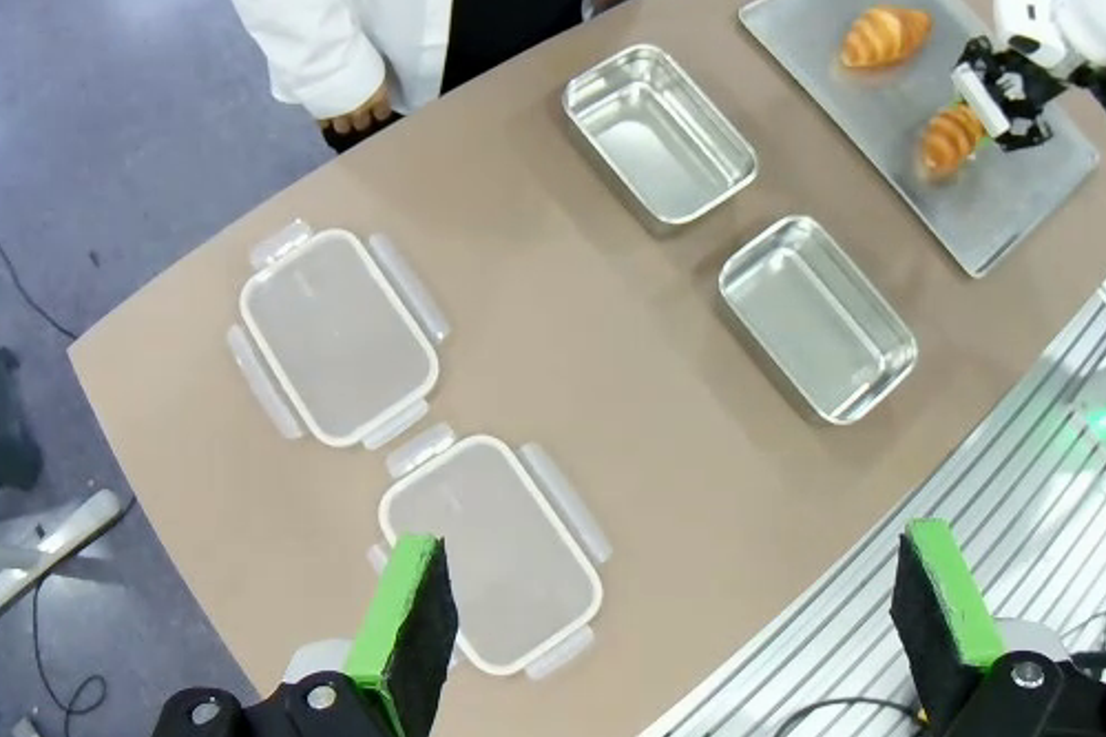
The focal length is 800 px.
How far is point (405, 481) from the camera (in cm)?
65.5
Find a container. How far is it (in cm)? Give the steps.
Location: (647, 125)
Edges: (596, 66), (716, 206)
Size in pixels = √((716 - 596)² + (206 - 66)²) = 184 px
Physical size ≈ 18.6 cm
Depth = focal length · physical size / size in pixels = 800 · 18.6 / 184 = 80.9 cm
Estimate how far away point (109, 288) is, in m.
1.486
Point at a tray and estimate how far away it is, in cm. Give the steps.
Location: (810, 313)
Edges: (749, 244), (881, 399)
Size in pixels = √((881 - 749)² + (399 - 244)²) = 204 px
Physical size ≈ 19.2 cm
Depth = focal length · physical size / size in pixels = 800 · 19.2 / 204 = 75.3 cm
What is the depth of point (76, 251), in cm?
149.0
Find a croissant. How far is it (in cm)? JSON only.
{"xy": [888, 36], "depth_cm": 86.9}
